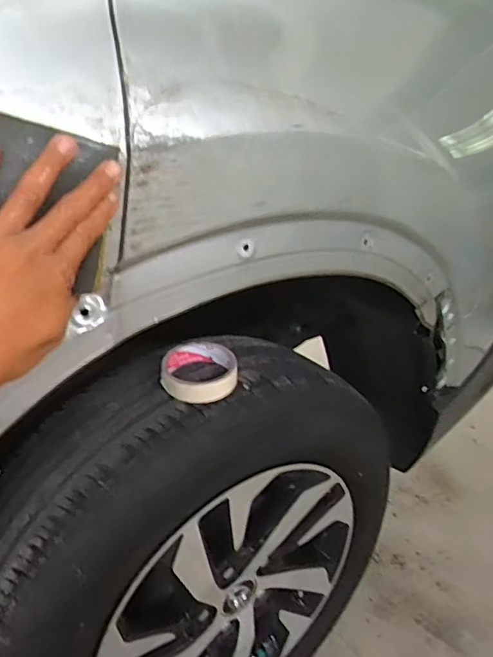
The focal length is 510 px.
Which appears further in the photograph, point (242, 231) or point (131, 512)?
point (131, 512)

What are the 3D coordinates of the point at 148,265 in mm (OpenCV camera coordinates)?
(-80, -52, 419)

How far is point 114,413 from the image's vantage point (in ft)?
1.840

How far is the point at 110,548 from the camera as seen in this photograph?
514 mm

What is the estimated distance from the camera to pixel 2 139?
0.326 metres

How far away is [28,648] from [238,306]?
48.9 centimetres

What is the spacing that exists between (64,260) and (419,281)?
49.5 centimetres

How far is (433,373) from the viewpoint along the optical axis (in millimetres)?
802

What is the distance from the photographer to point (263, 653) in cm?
79.9

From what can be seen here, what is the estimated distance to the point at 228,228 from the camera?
0.454 m

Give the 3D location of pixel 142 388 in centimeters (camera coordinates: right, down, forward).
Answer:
(-12.1, 7.0, 59.3)

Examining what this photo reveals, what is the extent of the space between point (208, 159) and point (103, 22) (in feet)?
0.392

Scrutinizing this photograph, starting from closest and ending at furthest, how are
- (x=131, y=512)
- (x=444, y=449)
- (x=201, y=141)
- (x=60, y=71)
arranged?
(x=60, y=71) → (x=201, y=141) → (x=131, y=512) → (x=444, y=449)

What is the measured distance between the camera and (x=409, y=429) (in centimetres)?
92.9

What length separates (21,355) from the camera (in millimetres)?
304

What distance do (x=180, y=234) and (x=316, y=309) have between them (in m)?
0.569

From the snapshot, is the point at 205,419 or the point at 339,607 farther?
the point at 339,607

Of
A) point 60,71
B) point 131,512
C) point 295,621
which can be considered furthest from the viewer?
point 295,621

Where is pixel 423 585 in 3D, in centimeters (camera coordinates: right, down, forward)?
(37.9, 55.3, 109.3)

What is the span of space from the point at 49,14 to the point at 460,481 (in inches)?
56.56

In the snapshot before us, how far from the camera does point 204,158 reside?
410 millimetres

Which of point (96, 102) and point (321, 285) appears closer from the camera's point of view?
point (96, 102)

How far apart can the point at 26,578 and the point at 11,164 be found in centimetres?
39.2
